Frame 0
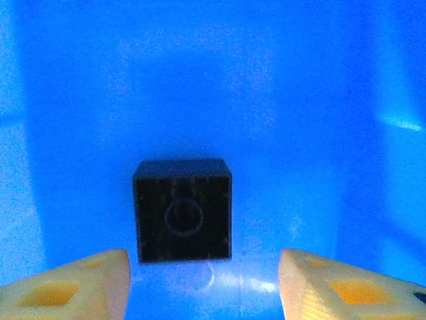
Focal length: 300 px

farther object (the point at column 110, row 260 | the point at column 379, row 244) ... point at column 379, row 244
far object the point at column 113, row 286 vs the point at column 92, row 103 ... point at column 92, row 103
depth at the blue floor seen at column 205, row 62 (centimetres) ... 10.8
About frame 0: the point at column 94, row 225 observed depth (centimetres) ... 11.9
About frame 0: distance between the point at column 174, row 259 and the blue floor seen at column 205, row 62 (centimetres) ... 7.1
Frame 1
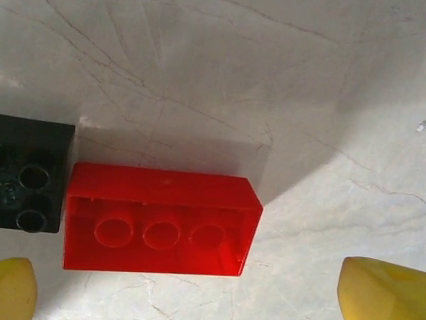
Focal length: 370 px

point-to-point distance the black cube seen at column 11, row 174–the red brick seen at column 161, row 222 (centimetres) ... 5.0
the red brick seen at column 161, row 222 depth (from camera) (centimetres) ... 12.4
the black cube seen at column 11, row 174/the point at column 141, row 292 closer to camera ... black cube seen at column 11, row 174
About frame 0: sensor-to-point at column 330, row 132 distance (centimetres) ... 12.0
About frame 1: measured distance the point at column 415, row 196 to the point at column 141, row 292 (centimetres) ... 12.9
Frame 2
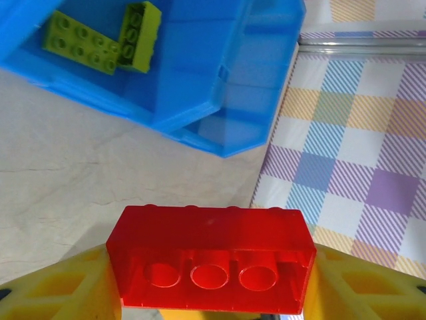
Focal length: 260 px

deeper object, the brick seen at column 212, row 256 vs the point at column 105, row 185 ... point at column 105, row 185
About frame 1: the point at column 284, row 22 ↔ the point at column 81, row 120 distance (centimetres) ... 7.5
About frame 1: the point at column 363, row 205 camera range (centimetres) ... 16.7
